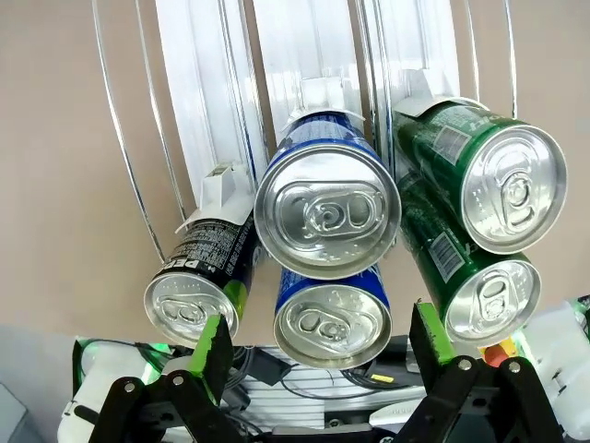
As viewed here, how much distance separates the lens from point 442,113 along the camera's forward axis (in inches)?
5.99

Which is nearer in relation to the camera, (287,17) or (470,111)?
(470,111)

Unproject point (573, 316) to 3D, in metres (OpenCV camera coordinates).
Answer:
(0.502, 0.162, 0.433)

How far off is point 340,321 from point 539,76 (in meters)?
0.25

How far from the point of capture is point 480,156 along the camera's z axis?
0.335 feet

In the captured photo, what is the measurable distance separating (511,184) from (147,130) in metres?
0.25

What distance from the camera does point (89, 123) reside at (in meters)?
0.24

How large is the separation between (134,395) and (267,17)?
0.752 ft

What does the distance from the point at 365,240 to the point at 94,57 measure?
0.26 meters

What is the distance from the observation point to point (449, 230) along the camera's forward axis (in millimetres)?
152

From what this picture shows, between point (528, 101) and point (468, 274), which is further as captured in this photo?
point (528, 101)

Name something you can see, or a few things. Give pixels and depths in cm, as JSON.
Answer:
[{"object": "rack", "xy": [204, 84], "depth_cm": 22.2}]

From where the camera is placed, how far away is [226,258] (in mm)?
170

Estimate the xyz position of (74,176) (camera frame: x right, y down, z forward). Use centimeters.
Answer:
(-20.9, -4.6, 26.8)

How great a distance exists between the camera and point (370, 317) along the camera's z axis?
0.14 meters

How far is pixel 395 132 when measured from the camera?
0.21 metres

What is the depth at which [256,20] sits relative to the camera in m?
0.20

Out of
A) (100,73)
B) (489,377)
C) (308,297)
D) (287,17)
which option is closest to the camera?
(489,377)
